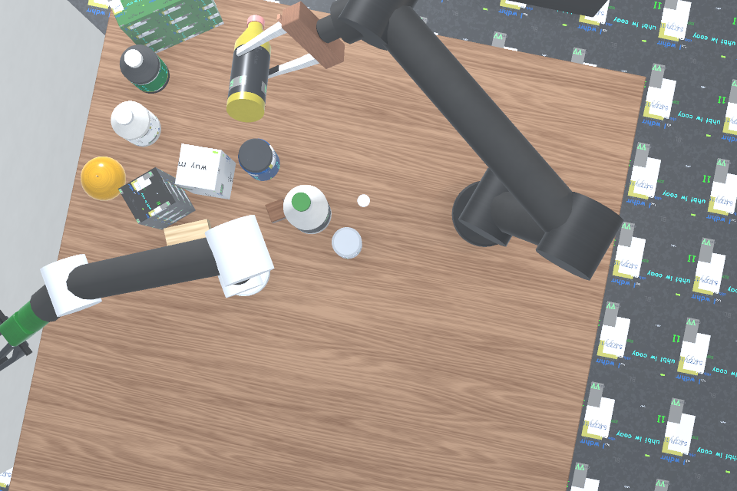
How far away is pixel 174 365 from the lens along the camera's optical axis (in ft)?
6.154

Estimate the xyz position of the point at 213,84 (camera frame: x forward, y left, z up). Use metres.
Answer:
(1.895, 0.294, 0.306)

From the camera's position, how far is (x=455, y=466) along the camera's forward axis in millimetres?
1870

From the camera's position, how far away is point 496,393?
1.875m

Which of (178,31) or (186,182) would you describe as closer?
(186,182)

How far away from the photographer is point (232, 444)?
187.1cm

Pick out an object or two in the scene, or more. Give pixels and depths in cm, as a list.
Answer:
- box (205, 171): 169.9 cm

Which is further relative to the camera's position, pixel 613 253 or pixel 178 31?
pixel 613 253

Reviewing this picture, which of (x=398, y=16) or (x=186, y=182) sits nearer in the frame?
(x=398, y=16)

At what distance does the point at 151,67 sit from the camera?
177.9 cm

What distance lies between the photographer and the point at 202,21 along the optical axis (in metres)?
1.828

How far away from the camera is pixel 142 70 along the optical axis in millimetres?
1769

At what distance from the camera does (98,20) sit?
8.761 ft

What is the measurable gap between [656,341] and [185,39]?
1.489 m

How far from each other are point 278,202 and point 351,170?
0.155m

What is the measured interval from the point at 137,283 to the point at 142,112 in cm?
47.2

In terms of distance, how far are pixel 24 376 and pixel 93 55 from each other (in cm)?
83.7

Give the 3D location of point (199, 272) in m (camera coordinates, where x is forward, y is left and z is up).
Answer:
(1.347, 0.228, -0.037)
